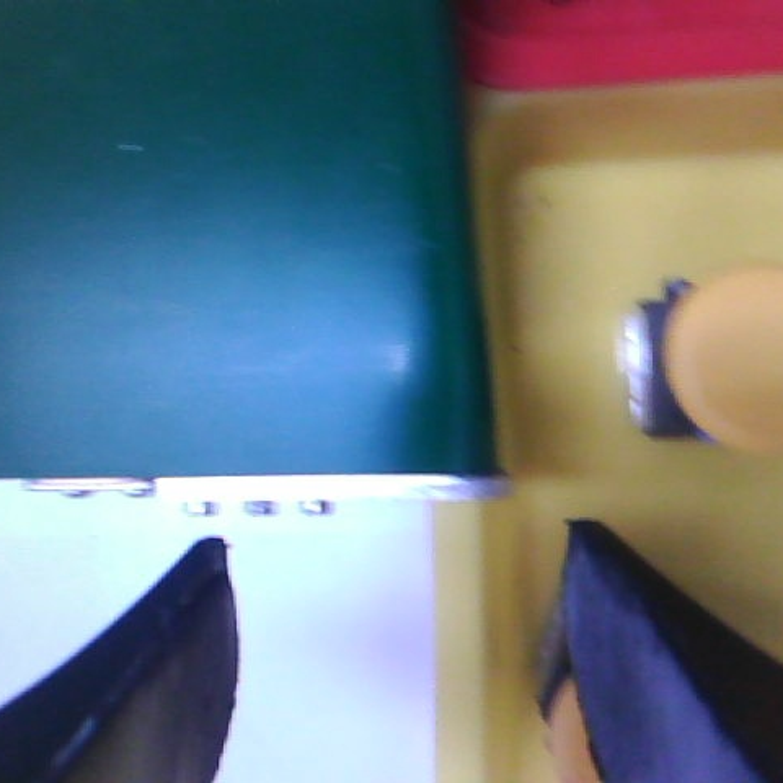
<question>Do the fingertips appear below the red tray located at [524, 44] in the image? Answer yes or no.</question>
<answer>yes</answer>
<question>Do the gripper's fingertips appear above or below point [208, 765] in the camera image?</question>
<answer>above</answer>
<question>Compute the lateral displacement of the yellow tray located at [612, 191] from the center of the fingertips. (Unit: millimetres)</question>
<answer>63 millimetres right</answer>
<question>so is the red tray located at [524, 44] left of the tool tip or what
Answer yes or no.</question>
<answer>no</answer>
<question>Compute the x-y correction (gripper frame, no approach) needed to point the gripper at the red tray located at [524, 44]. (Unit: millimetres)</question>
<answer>32 millimetres right, 77 millimetres up</answer>
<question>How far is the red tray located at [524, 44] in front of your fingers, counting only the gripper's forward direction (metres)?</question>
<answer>0.137 metres</answer>
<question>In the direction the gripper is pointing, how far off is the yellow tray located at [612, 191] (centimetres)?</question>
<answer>14.9 centimetres</answer>
